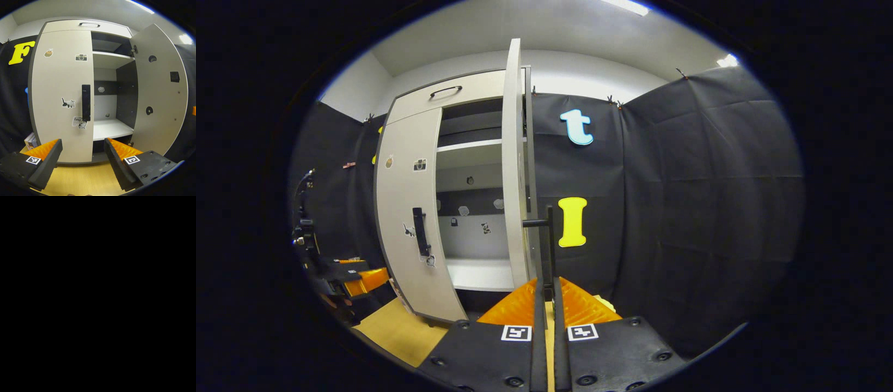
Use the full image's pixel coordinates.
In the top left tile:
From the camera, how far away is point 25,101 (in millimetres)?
581

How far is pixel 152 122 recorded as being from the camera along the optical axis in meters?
0.312

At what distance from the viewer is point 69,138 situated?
12.89 inches

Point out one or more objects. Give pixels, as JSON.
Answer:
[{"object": "shoe cabinet", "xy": [83, 26]}]

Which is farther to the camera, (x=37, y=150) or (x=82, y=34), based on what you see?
(x=82, y=34)

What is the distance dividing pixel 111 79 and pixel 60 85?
1.453ft

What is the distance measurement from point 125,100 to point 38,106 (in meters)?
0.504

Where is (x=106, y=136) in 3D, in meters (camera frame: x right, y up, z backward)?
(0.052, -0.220, -0.399)

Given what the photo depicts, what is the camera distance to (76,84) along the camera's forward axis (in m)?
0.319

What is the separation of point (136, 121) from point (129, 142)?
0.171 meters

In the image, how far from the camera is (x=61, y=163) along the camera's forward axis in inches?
13.09

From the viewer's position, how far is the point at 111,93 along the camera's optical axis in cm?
66.3

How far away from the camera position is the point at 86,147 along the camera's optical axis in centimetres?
35.1

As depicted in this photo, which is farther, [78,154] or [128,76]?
[128,76]

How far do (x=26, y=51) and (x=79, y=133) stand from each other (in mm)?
954

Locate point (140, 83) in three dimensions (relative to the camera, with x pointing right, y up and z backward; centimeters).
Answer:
(21.3, 8.1, -39.4)

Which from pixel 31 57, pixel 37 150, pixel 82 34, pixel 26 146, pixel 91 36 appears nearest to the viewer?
pixel 37 150

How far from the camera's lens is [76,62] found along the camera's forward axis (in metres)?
0.312
